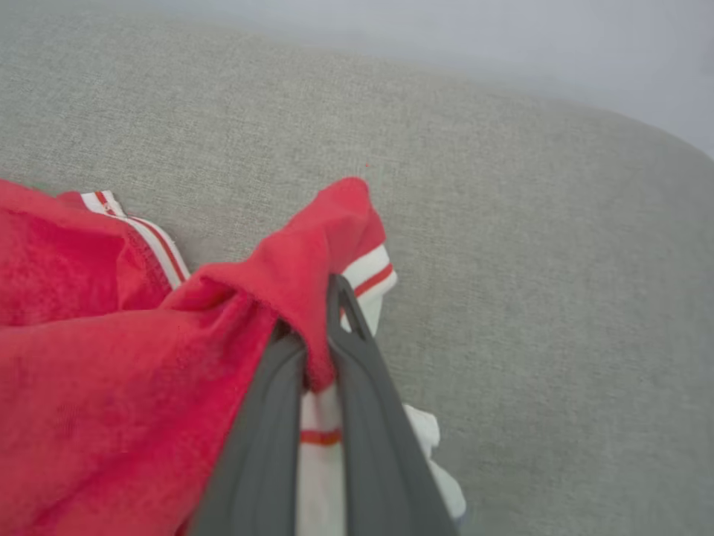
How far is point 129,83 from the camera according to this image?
0.708 ft

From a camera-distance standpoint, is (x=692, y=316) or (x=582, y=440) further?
(x=692, y=316)

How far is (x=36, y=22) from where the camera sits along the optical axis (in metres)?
0.228

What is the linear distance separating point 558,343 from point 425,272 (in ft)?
0.264

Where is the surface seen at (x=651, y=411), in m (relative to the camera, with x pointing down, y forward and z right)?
(0.076, 0.205, 0.156)

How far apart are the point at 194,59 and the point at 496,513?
0.317 metres

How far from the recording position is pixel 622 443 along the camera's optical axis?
195 mm

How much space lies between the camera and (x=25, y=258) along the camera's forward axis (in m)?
0.153

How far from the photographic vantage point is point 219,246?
18.4 cm

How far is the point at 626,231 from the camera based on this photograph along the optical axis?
246mm

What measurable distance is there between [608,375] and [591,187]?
4.81 inches

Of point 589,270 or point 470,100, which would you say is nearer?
point 589,270

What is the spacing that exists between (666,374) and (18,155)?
15.29 inches

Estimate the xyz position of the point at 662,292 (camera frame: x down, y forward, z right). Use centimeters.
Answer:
(1.5, 23.5, 18.4)

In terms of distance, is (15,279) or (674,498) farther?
(674,498)

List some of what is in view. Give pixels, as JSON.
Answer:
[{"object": "jersey", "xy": [28, 357]}]

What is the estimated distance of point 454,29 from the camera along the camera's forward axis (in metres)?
0.381

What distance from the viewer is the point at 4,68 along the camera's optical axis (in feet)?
0.671
